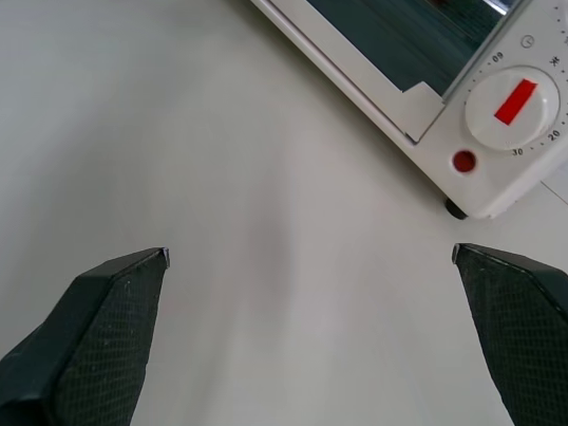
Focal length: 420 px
From the camera's viewpoint, the closer of the point at (230, 359) and the point at (475, 226) is the point at (230, 359).
Between the point at (245, 409) and the point at (272, 193), the one lying at greater depth is the point at (272, 193).
The z-distance from the camera to the point at (498, 121) is 19.8 centimetres.
Measured point to point, the point at (475, 226) and the point at (498, 121) are 8.6 centimetres apart.
The camera is separated from the point at (485, 278) by 8.8 centimetres.
